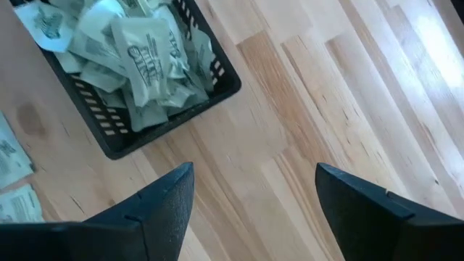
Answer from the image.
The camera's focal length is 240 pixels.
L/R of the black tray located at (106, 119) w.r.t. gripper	Left
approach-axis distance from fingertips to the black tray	78mm
